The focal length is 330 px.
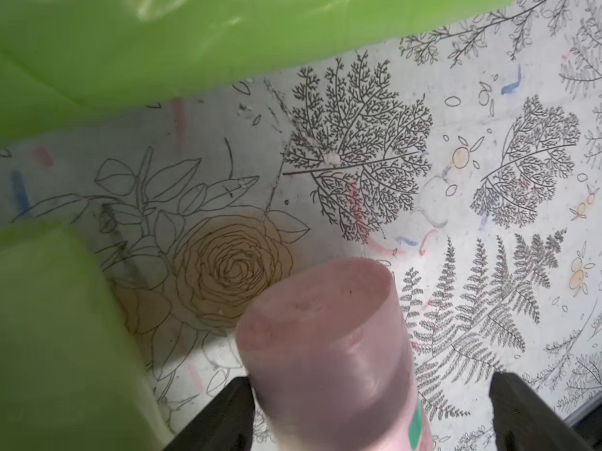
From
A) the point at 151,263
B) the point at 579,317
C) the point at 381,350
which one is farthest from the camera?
the point at 579,317

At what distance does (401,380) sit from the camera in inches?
3.65

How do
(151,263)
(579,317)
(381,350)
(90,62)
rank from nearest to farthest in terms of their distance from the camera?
(90,62)
(381,350)
(151,263)
(579,317)

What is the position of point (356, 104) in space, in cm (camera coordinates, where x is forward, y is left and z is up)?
(11.1, -2.0, 4.0)

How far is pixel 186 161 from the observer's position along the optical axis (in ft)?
0.344

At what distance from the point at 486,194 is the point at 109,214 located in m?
0.142

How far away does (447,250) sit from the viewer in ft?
0.459

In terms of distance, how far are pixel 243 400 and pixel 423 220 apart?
8.8 centimetres

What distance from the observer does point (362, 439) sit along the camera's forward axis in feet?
0.290

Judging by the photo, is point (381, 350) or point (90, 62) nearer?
point (90, 62)

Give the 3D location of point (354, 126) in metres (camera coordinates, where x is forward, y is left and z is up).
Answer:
(0.113, -0.020, 0.033)

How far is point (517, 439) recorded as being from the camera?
63mm

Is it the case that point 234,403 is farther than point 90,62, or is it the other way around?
point 234,403

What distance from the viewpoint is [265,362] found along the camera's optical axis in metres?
0.089

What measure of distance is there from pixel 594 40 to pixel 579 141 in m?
0.046

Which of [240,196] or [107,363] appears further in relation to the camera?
[240,196]

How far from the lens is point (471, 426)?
7.01 inches

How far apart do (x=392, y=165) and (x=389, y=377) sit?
70mm

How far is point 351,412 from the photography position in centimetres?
8.6

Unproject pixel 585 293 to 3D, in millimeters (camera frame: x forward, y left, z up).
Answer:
(178, -180, -42)

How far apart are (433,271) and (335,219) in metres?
0.055

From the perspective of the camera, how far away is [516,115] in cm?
12.9

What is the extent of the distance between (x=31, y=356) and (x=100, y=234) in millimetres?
38
